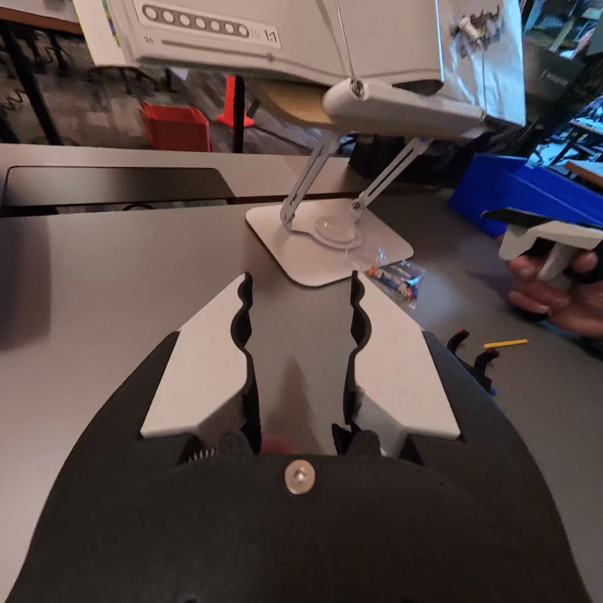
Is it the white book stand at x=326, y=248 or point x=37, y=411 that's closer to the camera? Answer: Should be point x=37, y=411.
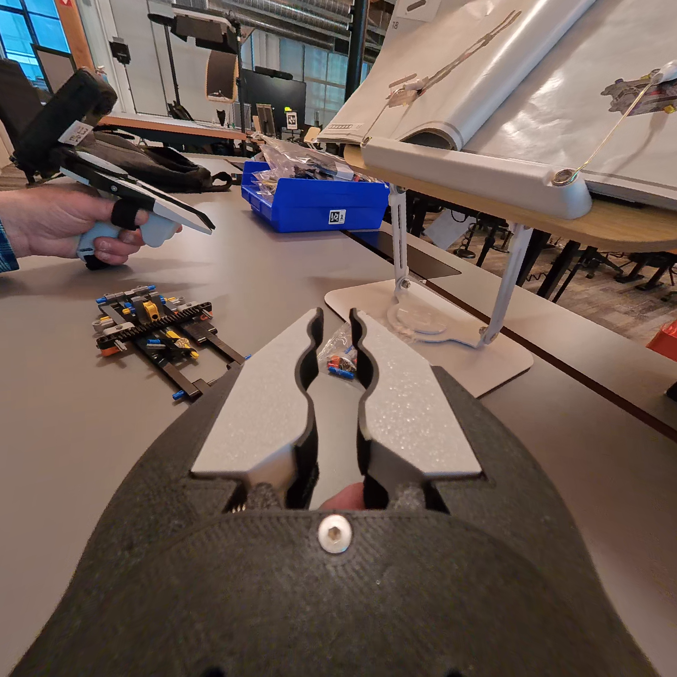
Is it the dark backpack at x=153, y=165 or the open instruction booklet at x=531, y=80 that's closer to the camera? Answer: Should be the open instruction booklet.
